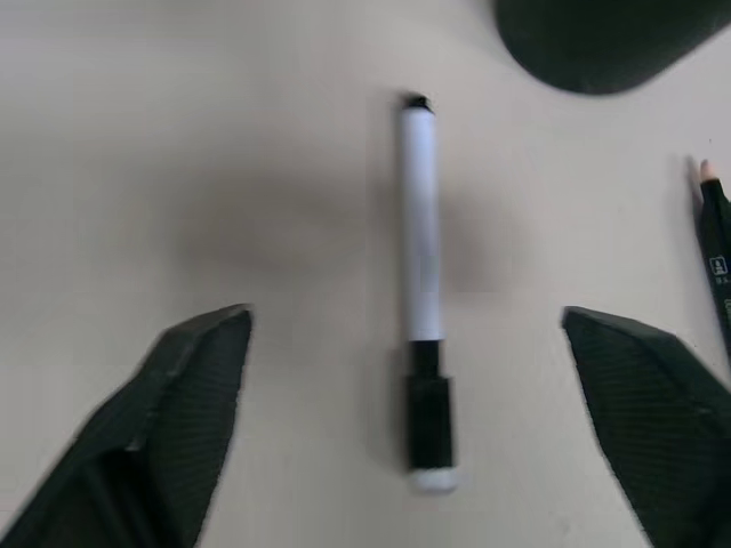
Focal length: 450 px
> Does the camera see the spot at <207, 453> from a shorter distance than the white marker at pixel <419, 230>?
yes
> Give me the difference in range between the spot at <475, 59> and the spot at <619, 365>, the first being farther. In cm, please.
5.8 cm
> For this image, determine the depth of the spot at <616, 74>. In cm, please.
13.0 cm
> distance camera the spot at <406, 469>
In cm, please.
11.8 cm
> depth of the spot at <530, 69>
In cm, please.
13.9 cm
